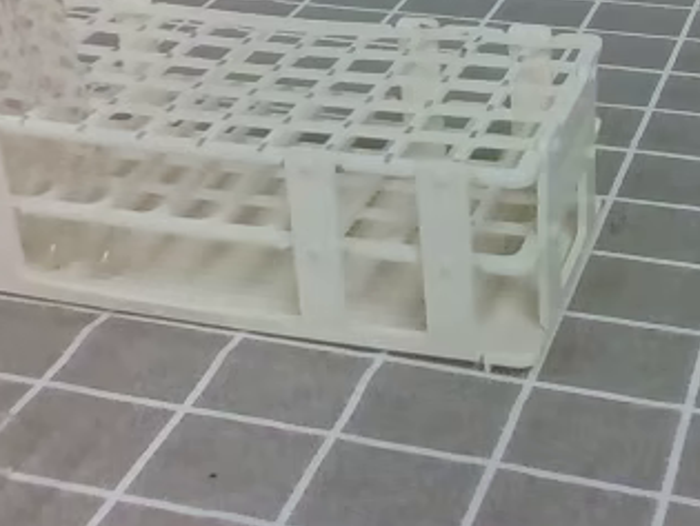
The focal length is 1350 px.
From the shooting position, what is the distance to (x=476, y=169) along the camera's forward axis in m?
0.37

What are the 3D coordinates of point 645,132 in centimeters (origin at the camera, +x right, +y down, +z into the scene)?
(12.0, -5.3, 54.0)

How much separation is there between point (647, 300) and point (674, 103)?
15.4 cm

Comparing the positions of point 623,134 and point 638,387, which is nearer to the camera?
point 638,387

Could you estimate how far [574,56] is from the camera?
0.45 m

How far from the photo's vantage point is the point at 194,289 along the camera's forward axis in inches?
17.51

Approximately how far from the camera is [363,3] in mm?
681

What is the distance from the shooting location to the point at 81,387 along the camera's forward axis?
0.42m

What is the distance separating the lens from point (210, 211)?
0.42m

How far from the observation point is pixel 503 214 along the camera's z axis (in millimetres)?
393

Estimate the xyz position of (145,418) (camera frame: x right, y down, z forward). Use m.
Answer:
(-0.059, 0.045, 0.402)

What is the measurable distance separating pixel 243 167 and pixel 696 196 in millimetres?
184

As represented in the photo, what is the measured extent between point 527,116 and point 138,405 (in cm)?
14.6

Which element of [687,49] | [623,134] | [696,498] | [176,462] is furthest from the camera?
[687,49]

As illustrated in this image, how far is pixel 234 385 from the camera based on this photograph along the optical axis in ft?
1.35

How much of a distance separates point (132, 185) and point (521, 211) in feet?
0.39

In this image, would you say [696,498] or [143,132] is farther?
[143,132]

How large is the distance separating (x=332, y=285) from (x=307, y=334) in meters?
0.02

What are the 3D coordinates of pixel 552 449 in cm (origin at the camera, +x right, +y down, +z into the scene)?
(5.7, 5.2, 37.6)

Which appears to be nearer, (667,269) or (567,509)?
(567,509)

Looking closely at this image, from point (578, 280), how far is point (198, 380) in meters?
0.13

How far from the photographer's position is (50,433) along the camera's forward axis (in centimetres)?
39.9

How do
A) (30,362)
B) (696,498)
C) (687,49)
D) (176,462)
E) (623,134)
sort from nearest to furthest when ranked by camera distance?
(696,498) < (176,462) < (30,362) < (623,134) < (687,49)
